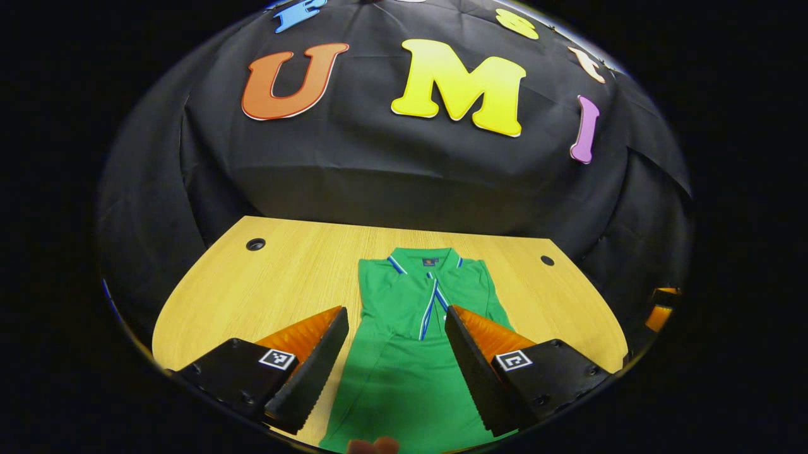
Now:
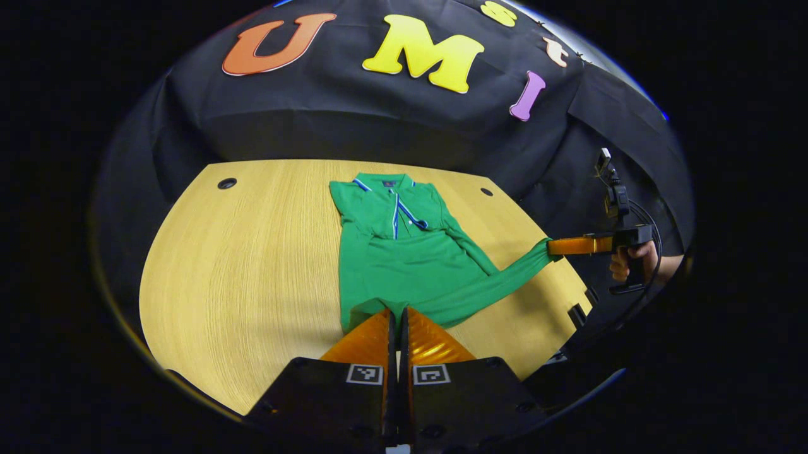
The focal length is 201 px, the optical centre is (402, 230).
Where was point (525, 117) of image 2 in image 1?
[587, 159]
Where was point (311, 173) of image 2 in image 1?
[344, 243]
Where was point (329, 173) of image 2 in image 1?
[363, 244]
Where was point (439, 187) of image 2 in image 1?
[491, 263]
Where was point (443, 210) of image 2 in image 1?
[490, 298]
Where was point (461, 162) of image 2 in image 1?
[520, 224]
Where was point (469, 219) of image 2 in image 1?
[523, 305]
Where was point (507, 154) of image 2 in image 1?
[570, 207]
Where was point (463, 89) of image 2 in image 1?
[516, 131]
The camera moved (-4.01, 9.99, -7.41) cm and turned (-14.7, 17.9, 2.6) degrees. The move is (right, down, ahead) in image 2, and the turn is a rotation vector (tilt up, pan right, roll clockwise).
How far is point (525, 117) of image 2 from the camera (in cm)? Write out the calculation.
In image 1: (587, 159)
Lens distortion: too large to triangulate
Estimated depth ~ 57.2 cm
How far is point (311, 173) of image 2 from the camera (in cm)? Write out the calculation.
In image 1: (344, 243)
Lens distortion: too large to triangulate
Estimated depth ~ 47.9 cm
